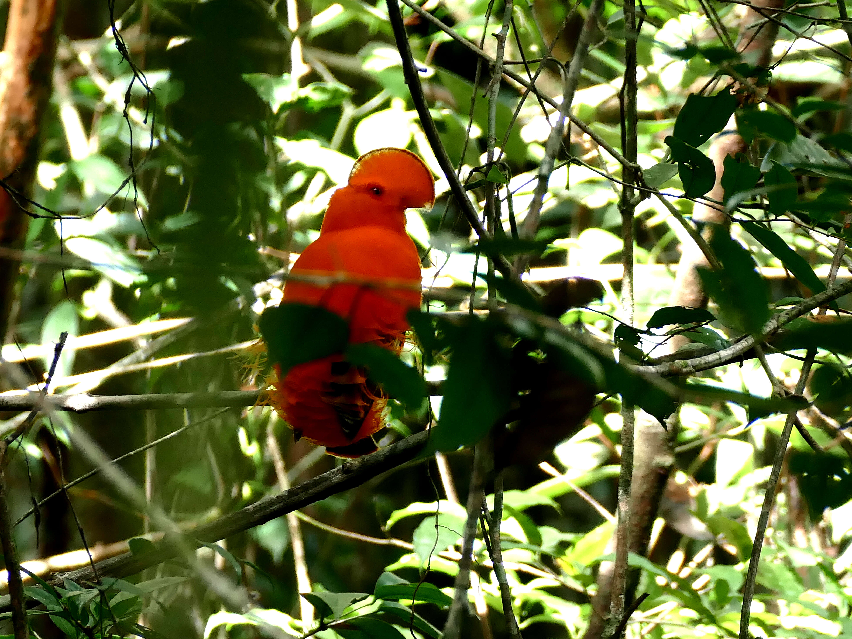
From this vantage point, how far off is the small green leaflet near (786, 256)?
~94.0 cm
